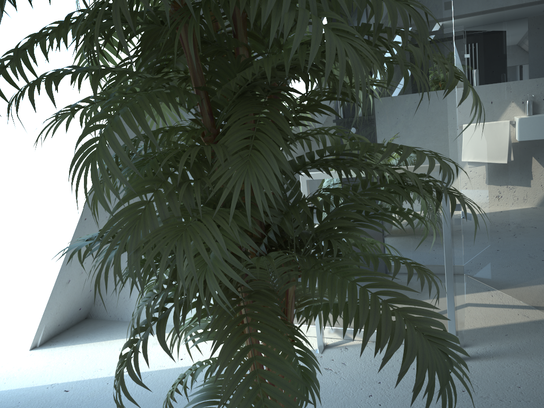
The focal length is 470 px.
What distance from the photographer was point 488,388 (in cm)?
183

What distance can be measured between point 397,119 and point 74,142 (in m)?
1.49

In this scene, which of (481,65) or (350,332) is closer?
(350,332)

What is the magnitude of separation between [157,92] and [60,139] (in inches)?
65.3

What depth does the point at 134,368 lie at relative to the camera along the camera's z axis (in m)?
2.31

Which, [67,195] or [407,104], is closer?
[407,104]

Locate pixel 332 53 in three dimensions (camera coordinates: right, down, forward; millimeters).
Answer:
(81, -202, 634)

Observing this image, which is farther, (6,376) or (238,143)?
(6,376)

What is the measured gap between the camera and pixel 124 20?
85 cm

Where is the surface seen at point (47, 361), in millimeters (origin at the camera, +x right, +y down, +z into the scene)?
(-1187, 833, 2492)

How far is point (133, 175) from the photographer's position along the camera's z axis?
31.6 inches

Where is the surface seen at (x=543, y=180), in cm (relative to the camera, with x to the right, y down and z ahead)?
(131, -11, 227)

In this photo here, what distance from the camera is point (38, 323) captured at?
2.57m

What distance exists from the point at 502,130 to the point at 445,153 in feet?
2.36

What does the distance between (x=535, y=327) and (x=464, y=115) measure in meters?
1.25

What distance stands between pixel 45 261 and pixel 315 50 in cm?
225

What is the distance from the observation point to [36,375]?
2348 mm

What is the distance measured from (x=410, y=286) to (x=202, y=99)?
1.57 meters

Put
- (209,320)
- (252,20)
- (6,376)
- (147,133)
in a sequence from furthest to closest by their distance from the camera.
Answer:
(6,376) → (209,320) → (147,133) → (252,20)

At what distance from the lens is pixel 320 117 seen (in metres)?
2.18

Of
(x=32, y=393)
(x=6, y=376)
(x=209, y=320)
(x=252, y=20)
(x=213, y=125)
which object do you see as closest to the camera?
(x=252, y=20)

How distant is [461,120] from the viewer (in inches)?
112

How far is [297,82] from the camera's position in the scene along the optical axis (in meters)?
2.19
